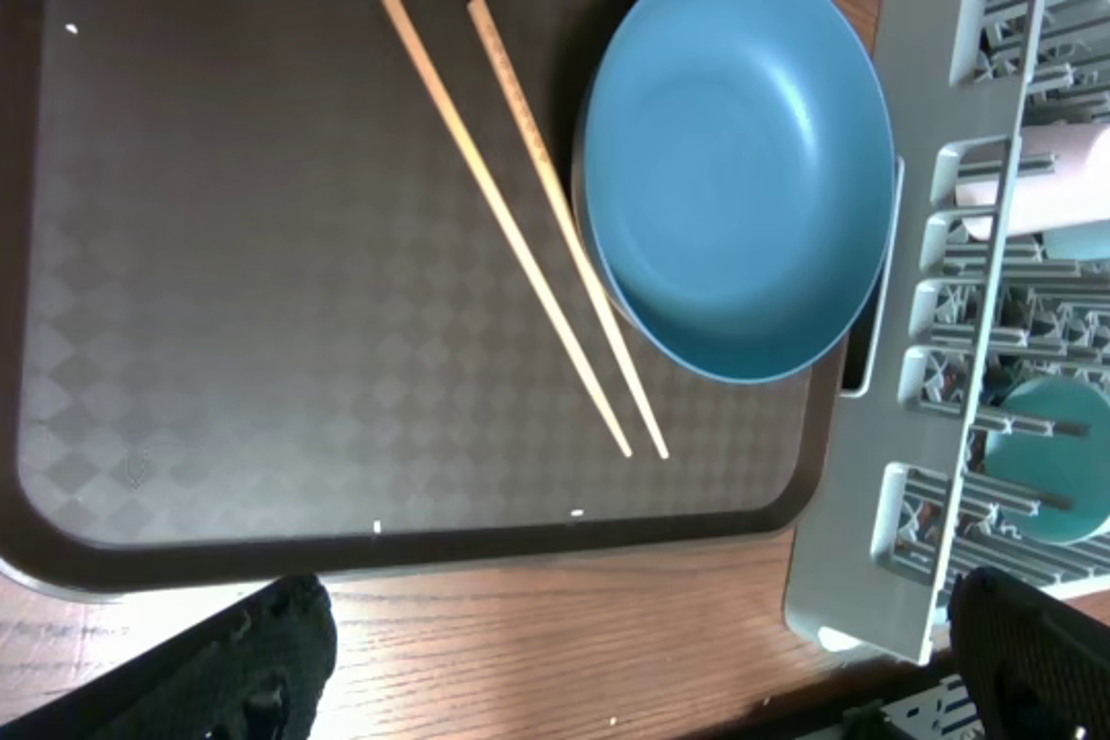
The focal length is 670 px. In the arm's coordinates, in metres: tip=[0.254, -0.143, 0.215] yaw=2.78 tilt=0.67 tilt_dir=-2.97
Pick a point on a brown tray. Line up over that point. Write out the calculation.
Brown tray: at (276, 377)
Spot straight below the gripper: (331, 389)
Offset right in the image ~ -0.021 m
Offset up in the image ~ 0.007 m
Image right, in the arm's axes = (cos(yaw), sin(yaw)) = (cos(2.78), sin(2.78)) = (-0.935, 0.354)
Image up, in the arm's axes = (-sin(yaw), cos(yaw)) = (-0.354, -0.935)
Move = offset right * image right + offset up * image up = -0.021 * (-0.935, 0.354) + 0.007 * (-0.354, -0.935) = (0.017, -0.014) m
New position = tip + move = (0.254, -0.143) + (0.017, -0.014) = (0.271, -0.157) m
Distance to move = sqrt(0.017**2 + (-0.014)**2) = 0.022 m
Already lined up (within 0.02 m)? 0.022 >= 0.02, so no
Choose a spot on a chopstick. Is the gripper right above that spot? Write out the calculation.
Chopstick: at (436, 85)
Spot straight below the gripper: (331, 389)
Offset right in the image ~ 0.046 m
Offset up in the image ~ 0.129 m
Image right, in the arm's axes = (cos(yaw), sin(yaw)) = (cos(2.78), sin(2.78)) = (-0.935, 0.354)
Image up, in the arm's axes = (-sin(yaw), cos(yaw)) = (-0.354, -0.935)
Move = offset right * image right + offset up * image up = 0.046 * (-0.935, 0.354) + 0.129 * (-0.354, -0.935) = (-0.089, -0.104) m
New position = tip + move = (0.254, -0.143) + (-0.089, -0.104) = (0.165, -0.247) m
Distance to move = sqrt((-0.089)**2 + (-0.104)**2) = 0.137 m
Lined up (within 0.02 m)? 0.137 >= 0.02, so no
